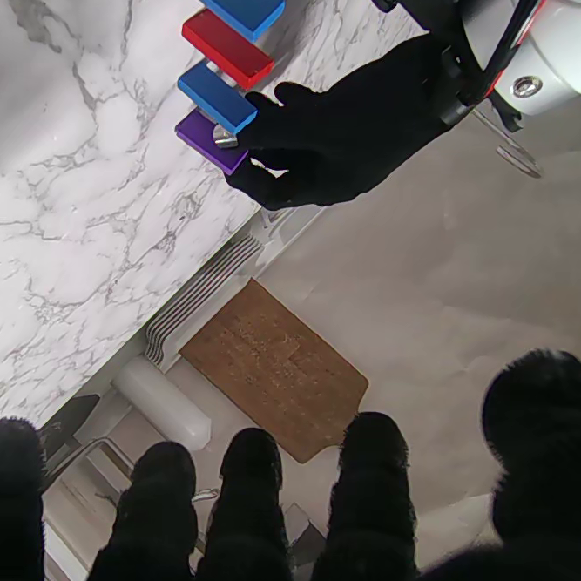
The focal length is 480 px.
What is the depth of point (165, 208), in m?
0.383
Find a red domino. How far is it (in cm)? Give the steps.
Location: (228, 50)
Opposite edges: (190, 17), (262, 77)
Apparent span = √((262 - 190)² + (77 - 17)²) = 94 px
Physical span ≈ 4.5 cm
Depth = focal length · physical span / apparent span = 480 · 4.5 / 94 = 23.0 cm
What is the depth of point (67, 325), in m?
0.399
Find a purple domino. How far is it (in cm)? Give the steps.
Location: (193, 128)
Opposite edges: (184, 119), (238, 165)
Apparent span = √((238 - 184)² + (165 - 119)²) = 71 px
Physical span ≈ 4.4 cm
Depth = focal length · physical span / apparent span = 480 · 4.4 / 71 = 29.7 cm
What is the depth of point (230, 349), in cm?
76.1
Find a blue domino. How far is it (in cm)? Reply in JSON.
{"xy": [247, 6], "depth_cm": 20.0}
